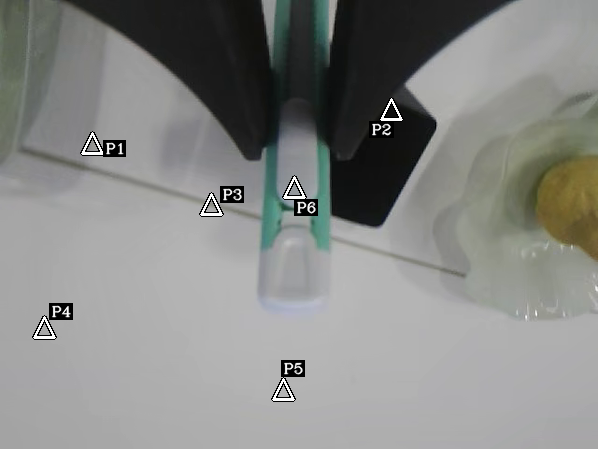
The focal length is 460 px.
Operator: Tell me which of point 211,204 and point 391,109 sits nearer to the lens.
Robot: Point 391,109
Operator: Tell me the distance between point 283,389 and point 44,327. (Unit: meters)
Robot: About 0.260 meters
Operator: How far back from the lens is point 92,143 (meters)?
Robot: About 0.337 meters
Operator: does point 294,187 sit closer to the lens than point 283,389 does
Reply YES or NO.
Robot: YES
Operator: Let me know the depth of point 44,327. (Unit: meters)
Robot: About 0.434 meters
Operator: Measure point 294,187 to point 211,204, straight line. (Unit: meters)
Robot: About 0.289 meters
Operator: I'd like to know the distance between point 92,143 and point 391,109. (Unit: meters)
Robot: About 0.219 meters
